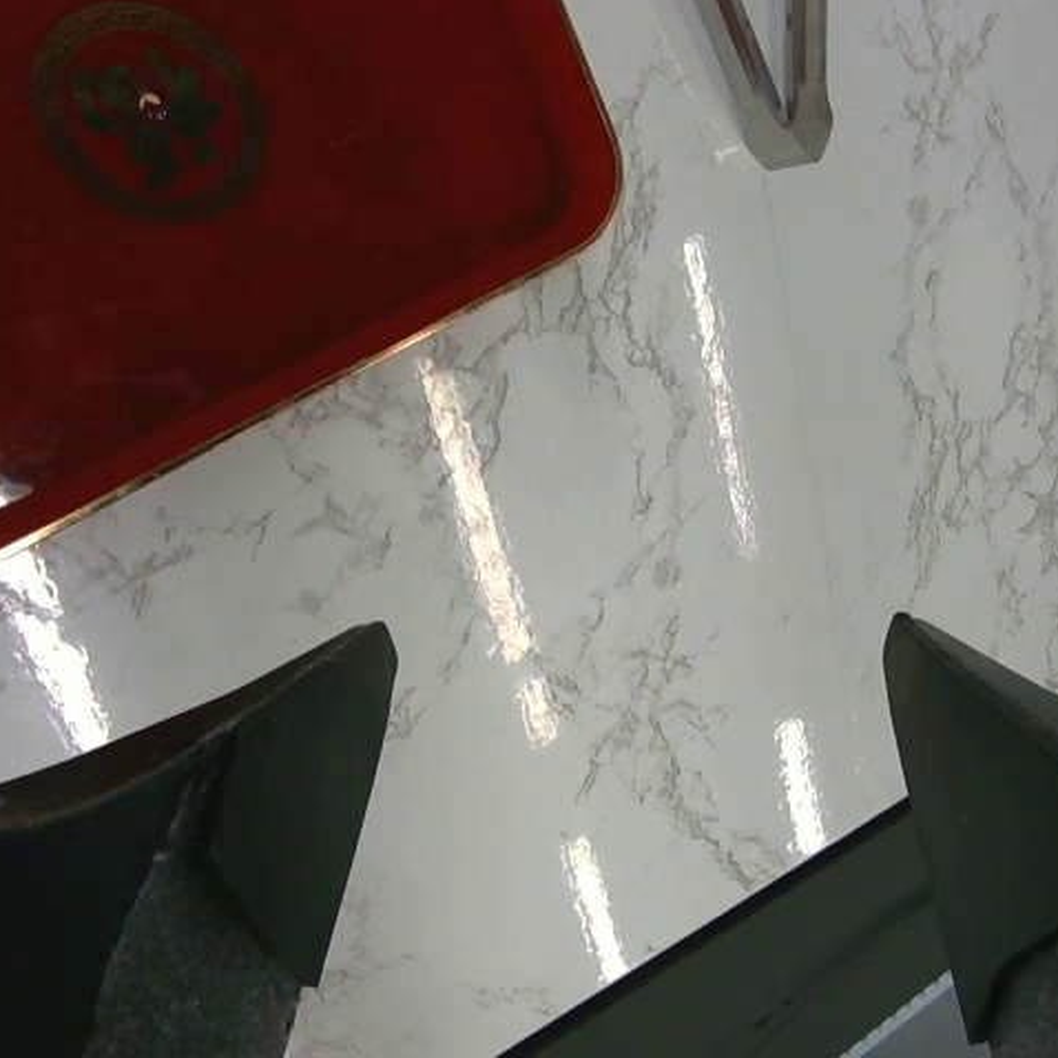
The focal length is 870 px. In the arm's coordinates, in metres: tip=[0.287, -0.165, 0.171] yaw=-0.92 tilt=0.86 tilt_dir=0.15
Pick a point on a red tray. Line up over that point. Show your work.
Red tray: pixel (257, 242)
Spot straight below the gripper: (405, 521)
Gap right in the image ≈ -0.040 m
Gap up in the image ≈ 0.086 m
Image right, in the arm's axes = (cos(yaw), sin(yaw)) = (cos(-0.92), sin(-0.92)) = (0.606, -0.796)
Image up, in the arm's axes = (-sin(yaw), cos(yaw)) = (0.796, 0.606)
Move = gap right * image right + gap up * image up = -0.040 * (0.606, -0.796) + 0.086 * (0.796, 0.606) = (0.044, 0.084) m
Goal = tip + move = (0.287, -0.165) + (0.044, 0.084) = (0.331, -0.081) m
Distance to move = sqrt(0.044^2 + 0.084^2) = 0.095 m
Lined up before the move (within 0.02 m)? 0.095 >= 0.02, so no
